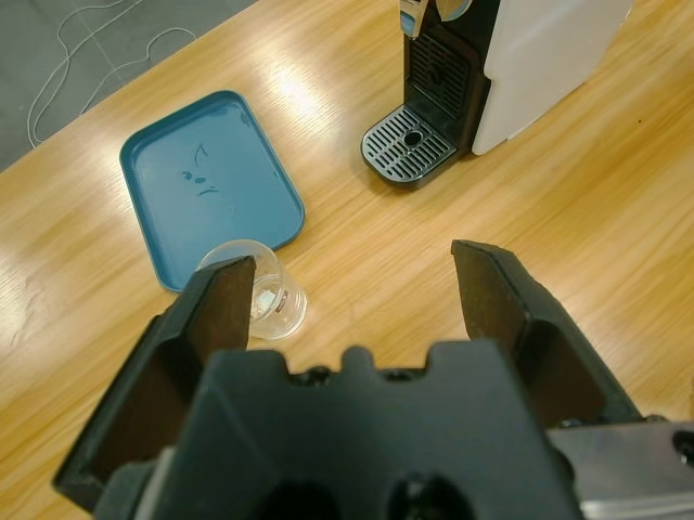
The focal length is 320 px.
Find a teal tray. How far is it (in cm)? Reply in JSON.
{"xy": [207, 184], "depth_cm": 37.7}
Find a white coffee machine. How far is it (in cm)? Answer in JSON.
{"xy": [542, 44], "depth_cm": 24.6}
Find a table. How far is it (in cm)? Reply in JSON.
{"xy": [358, 232], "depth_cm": 33.6}
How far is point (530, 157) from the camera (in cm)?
33.9
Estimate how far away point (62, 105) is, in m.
1.590
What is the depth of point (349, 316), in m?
0.310
